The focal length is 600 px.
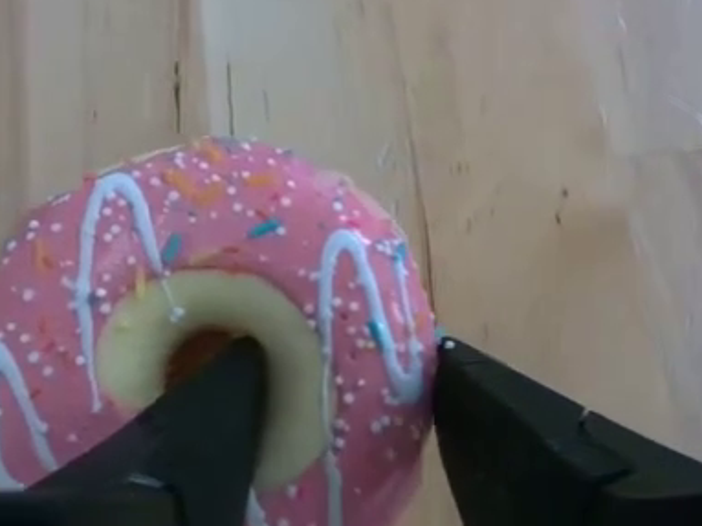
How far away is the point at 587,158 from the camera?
0.140 m

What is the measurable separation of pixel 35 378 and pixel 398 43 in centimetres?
10.8

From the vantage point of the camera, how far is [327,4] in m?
0.147

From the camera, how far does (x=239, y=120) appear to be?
139 mm

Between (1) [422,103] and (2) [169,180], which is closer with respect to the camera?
(2) [169,180]

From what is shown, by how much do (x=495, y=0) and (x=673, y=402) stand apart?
99 mm

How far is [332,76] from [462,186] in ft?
0.132

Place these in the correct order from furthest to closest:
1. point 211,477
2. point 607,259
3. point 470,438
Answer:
point 607,259
point 470,438
point 211,477

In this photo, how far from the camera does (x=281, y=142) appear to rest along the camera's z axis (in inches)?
5.42

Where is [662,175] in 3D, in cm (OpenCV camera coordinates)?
(6.9, -2.0, 14.0)

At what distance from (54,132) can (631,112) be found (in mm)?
135

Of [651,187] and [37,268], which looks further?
[651,187]

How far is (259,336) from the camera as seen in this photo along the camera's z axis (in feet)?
0.312

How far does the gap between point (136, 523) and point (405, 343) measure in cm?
5.8

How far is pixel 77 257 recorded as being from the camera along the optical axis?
0.299ft

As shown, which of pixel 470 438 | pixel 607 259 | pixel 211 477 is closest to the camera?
pixel 211 477

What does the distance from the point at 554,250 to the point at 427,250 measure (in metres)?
0.027

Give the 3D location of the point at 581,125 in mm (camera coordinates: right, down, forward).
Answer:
(52, -31, 142)

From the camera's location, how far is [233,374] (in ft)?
0.285

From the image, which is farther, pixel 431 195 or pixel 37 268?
pixel 431 195

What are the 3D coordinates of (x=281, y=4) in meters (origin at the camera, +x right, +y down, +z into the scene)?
(-0.017, -0.063, 0.146)

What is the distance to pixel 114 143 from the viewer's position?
136mm

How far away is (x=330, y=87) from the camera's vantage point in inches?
5.57
